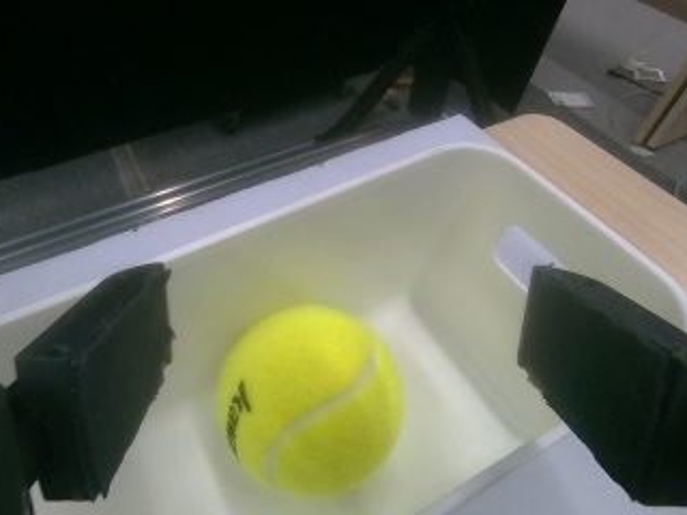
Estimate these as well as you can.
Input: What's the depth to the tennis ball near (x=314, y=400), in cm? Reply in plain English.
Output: Looking through the camera, the tennis ball near (x=314, y=400) is about 14.9 centimeters away.
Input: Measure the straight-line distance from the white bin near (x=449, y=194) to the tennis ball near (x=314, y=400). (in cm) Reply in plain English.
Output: Straight-line distance, the white bin near (x=449, y=194) to the tennis ball near (x=314, y=400): 10.2 centimeters.
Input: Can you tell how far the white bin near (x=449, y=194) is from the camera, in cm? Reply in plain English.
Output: From the lens, the white bin near (x=449, y=194) is about 19.9 centimeters away.
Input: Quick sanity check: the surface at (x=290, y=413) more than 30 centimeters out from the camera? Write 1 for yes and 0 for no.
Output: 0
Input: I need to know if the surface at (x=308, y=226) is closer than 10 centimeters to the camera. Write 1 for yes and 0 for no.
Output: 0
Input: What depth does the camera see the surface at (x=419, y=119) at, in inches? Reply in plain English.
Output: In camera coordinates, the surface at (x=419, y=119) has a depth of 58.1 inches.
